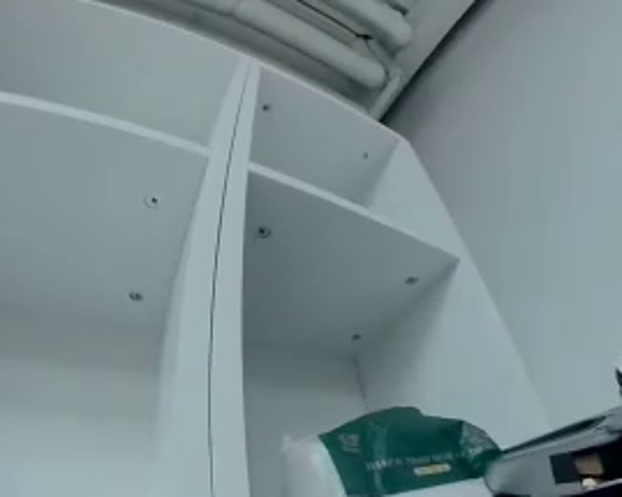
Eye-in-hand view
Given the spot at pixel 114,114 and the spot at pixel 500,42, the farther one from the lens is the spot at pixel 500,42.
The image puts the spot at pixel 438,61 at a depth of 129.5 centimetres.
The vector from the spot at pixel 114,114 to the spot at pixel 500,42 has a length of 107.7 centimetres.
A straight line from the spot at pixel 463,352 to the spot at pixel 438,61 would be 131.7 centimetres long.
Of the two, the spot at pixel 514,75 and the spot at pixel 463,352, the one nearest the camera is the spot at pixel 463,352.
